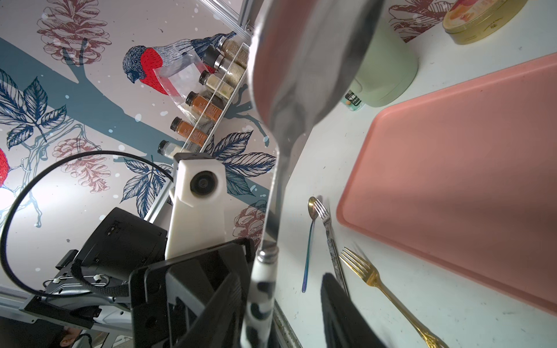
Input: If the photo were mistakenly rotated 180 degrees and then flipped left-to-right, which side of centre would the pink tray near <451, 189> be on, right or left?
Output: right
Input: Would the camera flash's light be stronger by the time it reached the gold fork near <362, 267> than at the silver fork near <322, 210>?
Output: yes
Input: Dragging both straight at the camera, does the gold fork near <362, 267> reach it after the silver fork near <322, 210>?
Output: no
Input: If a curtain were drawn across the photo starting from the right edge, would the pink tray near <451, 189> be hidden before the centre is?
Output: yes
